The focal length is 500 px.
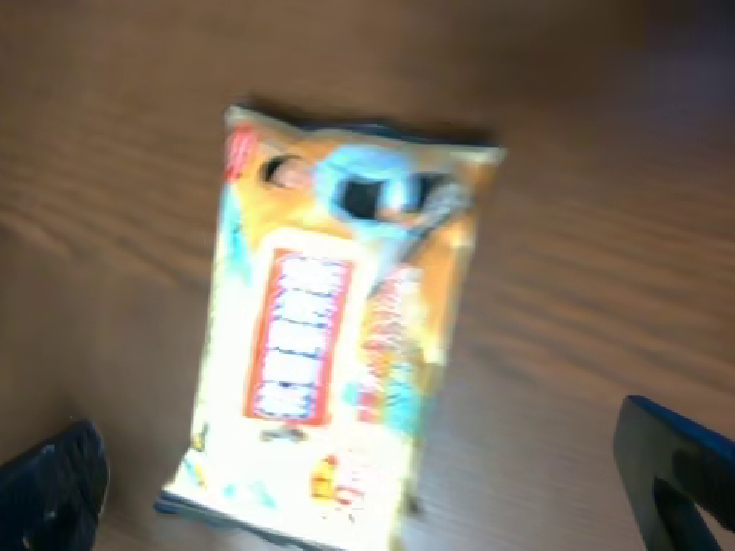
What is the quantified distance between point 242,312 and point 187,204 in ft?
0.258

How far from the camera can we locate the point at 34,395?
28.2 centimetres

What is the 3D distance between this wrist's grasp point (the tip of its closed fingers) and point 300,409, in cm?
13.5

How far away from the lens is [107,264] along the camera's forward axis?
273 mm

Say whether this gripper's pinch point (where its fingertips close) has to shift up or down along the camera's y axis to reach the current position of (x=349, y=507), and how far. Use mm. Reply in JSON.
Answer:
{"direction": "down", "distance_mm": 74}

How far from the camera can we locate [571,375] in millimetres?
242

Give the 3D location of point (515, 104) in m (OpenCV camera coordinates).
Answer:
(0.071, -0.082, 0.241)

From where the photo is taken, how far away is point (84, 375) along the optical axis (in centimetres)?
27.7

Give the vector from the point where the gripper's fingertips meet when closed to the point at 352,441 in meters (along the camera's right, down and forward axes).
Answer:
(-0.003, 0.041, 0.130)

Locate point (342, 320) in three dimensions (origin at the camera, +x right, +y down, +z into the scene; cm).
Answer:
(-1.1, 2.0, 22.2)

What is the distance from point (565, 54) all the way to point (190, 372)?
250mm

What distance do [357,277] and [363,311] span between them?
0.051 ft

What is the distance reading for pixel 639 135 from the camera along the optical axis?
0.234 meters

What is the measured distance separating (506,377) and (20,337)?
275 mm

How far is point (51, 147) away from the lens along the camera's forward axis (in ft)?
0.904

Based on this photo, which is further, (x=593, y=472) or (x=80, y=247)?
(x=80, y=247)

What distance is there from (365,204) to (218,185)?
0.090 m

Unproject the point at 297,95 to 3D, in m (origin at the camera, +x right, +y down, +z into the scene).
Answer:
(-0.036, -0.093, 0.255)

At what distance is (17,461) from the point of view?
0.075m

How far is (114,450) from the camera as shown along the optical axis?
0.276 meters

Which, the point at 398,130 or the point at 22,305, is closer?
the point at 398,130

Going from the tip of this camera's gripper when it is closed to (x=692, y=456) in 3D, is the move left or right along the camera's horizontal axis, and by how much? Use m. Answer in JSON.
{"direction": "right", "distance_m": 0.052}

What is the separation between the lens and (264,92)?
0.845ft

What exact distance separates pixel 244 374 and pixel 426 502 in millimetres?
115
